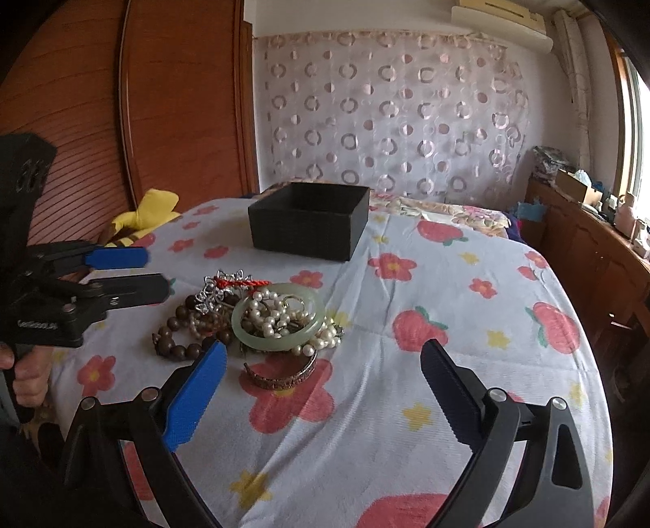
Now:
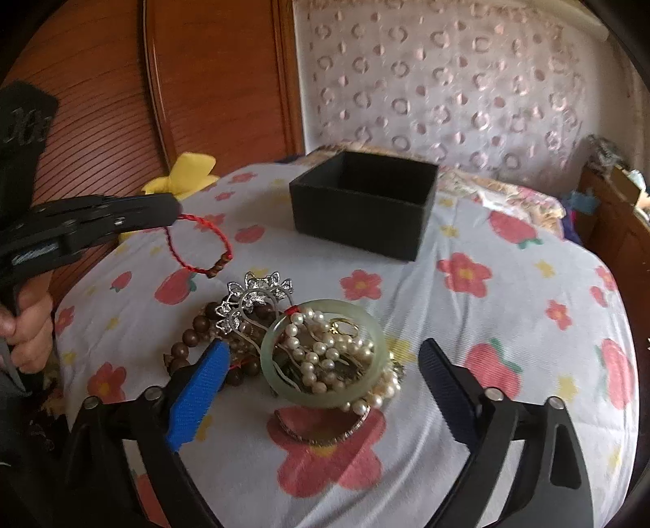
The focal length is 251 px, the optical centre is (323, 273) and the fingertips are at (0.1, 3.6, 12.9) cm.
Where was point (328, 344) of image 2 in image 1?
[282, 312]
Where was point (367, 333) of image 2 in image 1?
[312, 308]
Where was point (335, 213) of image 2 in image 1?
[284, 228]
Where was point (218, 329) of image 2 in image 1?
[197, 311]
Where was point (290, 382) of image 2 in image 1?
[254, 337]
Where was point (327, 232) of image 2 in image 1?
[279, 244]
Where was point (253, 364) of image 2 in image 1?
[226, 334]
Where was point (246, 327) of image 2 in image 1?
[219, 309]
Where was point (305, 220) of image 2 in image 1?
[261, 237]
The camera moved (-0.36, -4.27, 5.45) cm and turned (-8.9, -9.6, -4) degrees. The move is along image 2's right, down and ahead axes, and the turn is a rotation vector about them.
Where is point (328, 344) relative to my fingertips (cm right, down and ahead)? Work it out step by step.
In image 1: (282, 312)
Lens distortion: small
With the camera's turn undone = (282, 312) rotated by (8.9, 9.6, 4) degrees = (323, 271)
Shift in y = 271 - 344 = -73 px
Pixels from centre = 271 - 273 = -2 px
Depth = (focal length * move down - pixels from centre * move ahead) / shift = (251 * (-4.27) - (-2) * 5.45) / (-73) = (-1071.77 - (-10.9)) / (-73) = -1060.87 / (-73) = 14.5 cm
Right of the camera = (x - centre x) * depth / focal length = (328 - 323) * 14.5 / 251 = 0.3 cm
Down from the camera = (y - centre y) * depth / focal length = (344 - 273) * 14.5 / 251 = 4.1 cm
From the fingertips = (right, down, depth) - fingertips = (0.3, 4.1, 14.5) - (0.1, 3.6, 12.9) = (0.2, 0.5, 1.6) cm
Would the fingertips close on that exact spot? maybe
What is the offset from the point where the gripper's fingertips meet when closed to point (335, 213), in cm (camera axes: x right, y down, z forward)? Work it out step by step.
In image 1: (284, 228)
Lens distortion: small
With the camera's turn undone = (284, 228) rotated by (8.9, 9.6, 4) degrees = (330, 186)
Shift in y = 186 - 213 = -27 px
Pixels from centre = 186 - 273 = -87 px
Depth = (focal length * move down - pixels from centre * move ahead) / shift = (251 * (-4.27) - (-87) * 5.45) / (-27) = (-1071.77 - (-474.15)) / (-27) = -597.62 / (-27) = 22.1 cm
Right of the camera = (x - centre x) * depth / focal length = (335 - 323) * 22.1 / 251 = 1.1 cm
Down from the camera = (y - centre y) * depth / focal length = (213 - 273) * 22.1 / 251 = -5.3 cm
From the fingertips = (right, down, depth) - fingertips = (1.1, -5.3, 22.1) - (0.1, 3.6, 12.9) = (1.0, -8.9, 9.2) cm
Would the fingertips close on that exact spot? no
